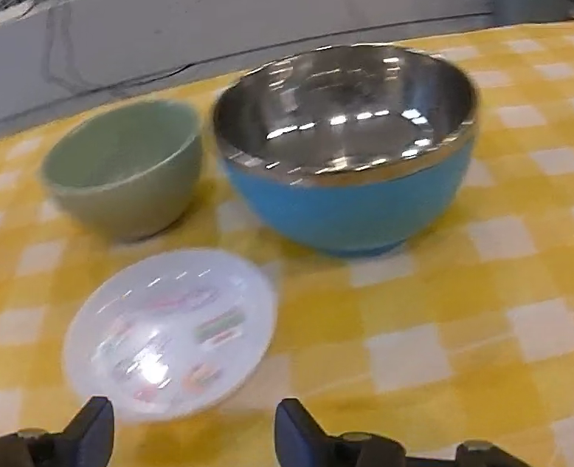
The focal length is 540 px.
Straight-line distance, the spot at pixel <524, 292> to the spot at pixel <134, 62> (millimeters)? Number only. 1507
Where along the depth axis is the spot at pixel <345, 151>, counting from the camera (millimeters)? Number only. 280
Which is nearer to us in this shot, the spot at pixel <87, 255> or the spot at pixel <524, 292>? spot at pixel <524, 292>
